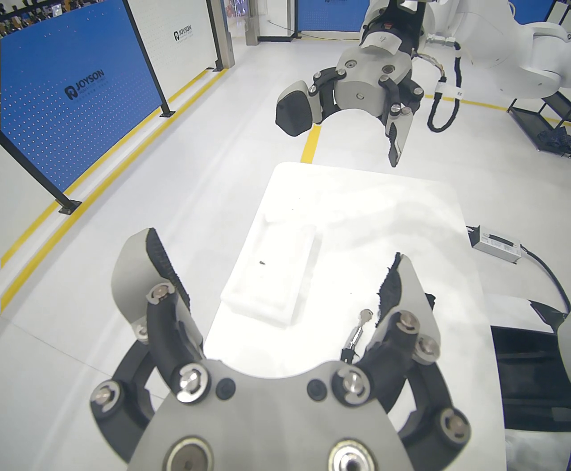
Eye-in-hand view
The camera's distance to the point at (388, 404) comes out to 0.06 m.
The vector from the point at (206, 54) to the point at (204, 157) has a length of 2.14 m.
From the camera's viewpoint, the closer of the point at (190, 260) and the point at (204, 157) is the point at (190, 260).
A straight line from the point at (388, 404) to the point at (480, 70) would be 4.83 m long.
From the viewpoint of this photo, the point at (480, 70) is 2.81 m away.
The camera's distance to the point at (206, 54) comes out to 2.87 m.
